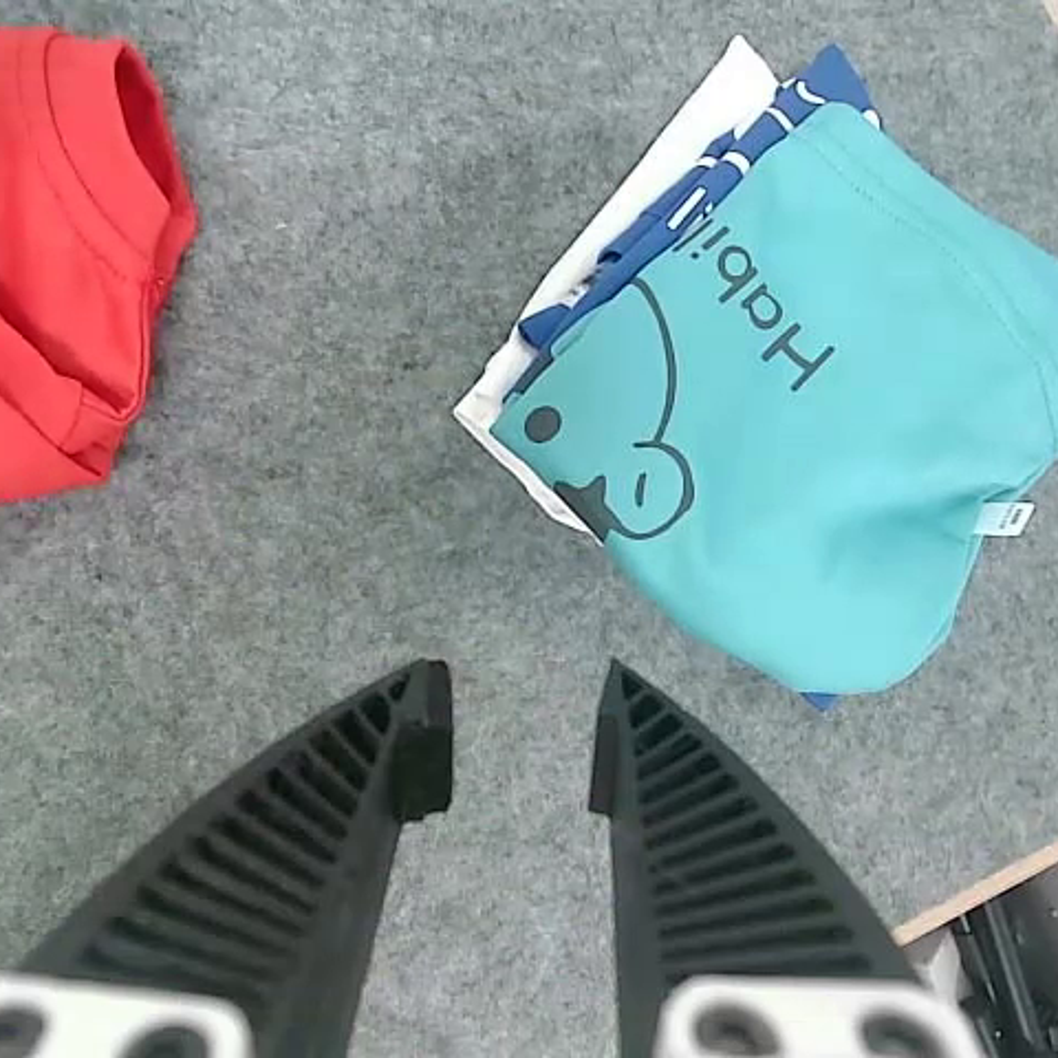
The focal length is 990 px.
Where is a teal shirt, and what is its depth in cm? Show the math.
Location: (785, 424)
Endpoints: (662, 603), (971, 209)
Size in pixels = √((971 - 662)² + (603 - 209)²) = 501 px
Real size ≈ 16.0 cm
Distance = focal length · real size / size in pixels = 990 · 16.0 / 501 = 31.6 cm
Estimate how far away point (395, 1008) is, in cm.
29.4
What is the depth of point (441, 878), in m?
0.302
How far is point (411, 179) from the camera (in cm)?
32.0
